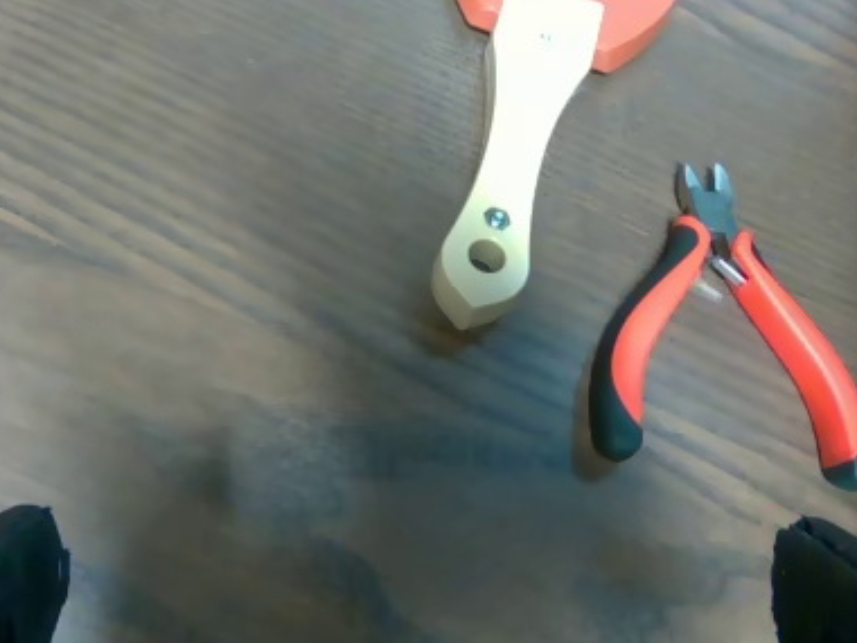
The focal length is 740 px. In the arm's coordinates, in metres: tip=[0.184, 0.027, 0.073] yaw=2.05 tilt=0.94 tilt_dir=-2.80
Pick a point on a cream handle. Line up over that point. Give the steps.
Cream handle: at (549, 21)
Where the gripper would land: (350, 608)
Offset right in the picture ≈ 0.054 m
Offset up in the picture ≈ 0.179 m
Picture right, in the arm's axes = (cos(yaw), sin(yaw)) = (cos(2.05), sin(2.05)) = (-0.461, 0.887)
Picture up, in the arm's axes = (-sin(yaw), cos(yaw)) = (-0.887, -0.461)
Move = offset right × picture right + offset up × picture up = 0.054 × (-0.461, 0.887) + 0.179 × (-0.887, -0.461) = (-0.184, -0.035) m
Target = tip + move = (0.184, 0.027) + (-0.184, -0.035) = (0.000, -0.008) m
Length of the move = √((-0.184)² + (-0.035)²) = 0.187 m
Lined up before the move (within 0.02 m)? 0.187 ≥ 0.02, so no
